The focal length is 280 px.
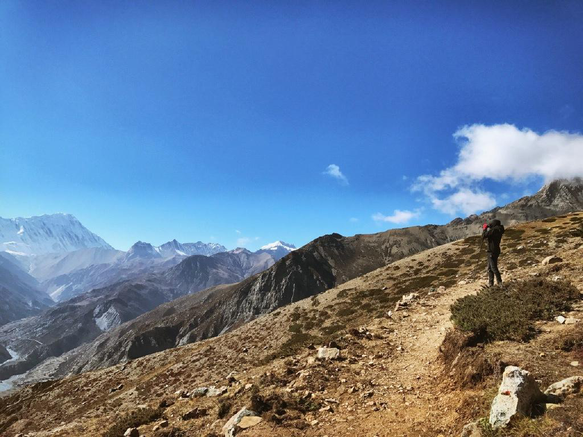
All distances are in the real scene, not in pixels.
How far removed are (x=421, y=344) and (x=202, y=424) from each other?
1125cm

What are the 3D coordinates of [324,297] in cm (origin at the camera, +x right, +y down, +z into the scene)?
(530, 1265, 4516)

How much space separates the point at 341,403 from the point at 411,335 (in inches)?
306

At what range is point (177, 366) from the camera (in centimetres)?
3306

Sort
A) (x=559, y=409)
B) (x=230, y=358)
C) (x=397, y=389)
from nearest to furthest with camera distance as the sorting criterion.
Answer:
(x=559, y=409), (x=397, y=389), (x=230, y=358)

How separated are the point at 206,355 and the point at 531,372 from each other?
32.7 m

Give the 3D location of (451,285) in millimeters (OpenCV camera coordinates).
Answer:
(15835, 6610, 28016)

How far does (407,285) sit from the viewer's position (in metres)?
37.9

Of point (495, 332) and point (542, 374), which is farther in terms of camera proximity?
point (495, 332)

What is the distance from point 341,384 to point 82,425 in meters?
20.7

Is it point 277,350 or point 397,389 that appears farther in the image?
point 277,350

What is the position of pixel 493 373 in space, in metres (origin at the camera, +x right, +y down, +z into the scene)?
(6.37, 4.90, 8.95)

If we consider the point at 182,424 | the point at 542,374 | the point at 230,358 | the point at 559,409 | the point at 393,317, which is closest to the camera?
the point at 559,409

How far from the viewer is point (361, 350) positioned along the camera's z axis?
1582cm

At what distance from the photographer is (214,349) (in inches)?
1395

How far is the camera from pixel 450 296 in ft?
75.4

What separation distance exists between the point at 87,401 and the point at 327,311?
101ft

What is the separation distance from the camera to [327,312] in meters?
37.9

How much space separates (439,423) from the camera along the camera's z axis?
8.33 meters

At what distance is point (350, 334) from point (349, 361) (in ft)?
13.2

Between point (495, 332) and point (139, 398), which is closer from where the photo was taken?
point (495, 332)

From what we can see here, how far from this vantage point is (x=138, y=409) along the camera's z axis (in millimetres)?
16859

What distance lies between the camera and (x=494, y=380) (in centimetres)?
866
